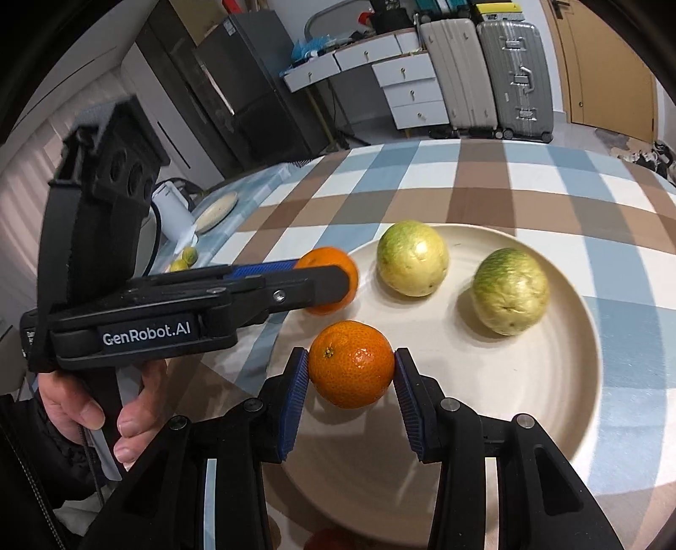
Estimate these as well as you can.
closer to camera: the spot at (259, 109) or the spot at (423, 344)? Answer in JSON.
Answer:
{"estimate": "spot at (423, 344)"}
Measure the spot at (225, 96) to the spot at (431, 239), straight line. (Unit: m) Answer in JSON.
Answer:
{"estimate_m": 2.41}
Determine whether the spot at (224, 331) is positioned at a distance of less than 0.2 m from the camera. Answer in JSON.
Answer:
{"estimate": true}
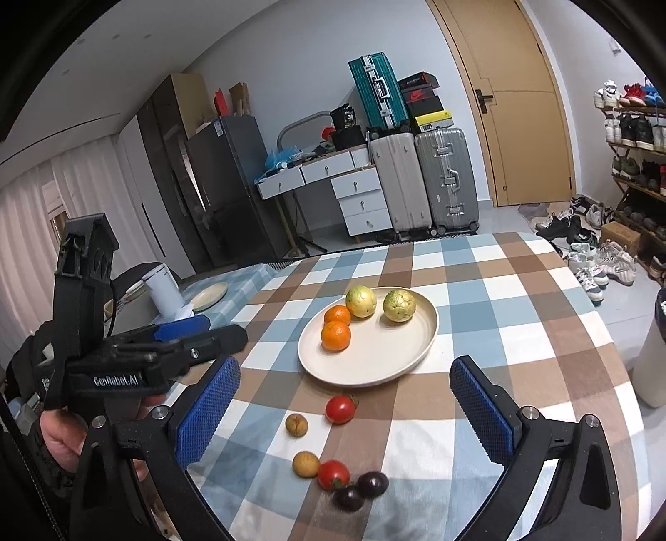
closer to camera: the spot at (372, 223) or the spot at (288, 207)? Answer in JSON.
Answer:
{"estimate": "spot at (372, 223)"}
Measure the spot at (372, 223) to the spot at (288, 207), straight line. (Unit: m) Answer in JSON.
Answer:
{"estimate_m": 0.97}
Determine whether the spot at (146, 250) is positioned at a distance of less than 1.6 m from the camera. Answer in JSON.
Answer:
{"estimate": false}
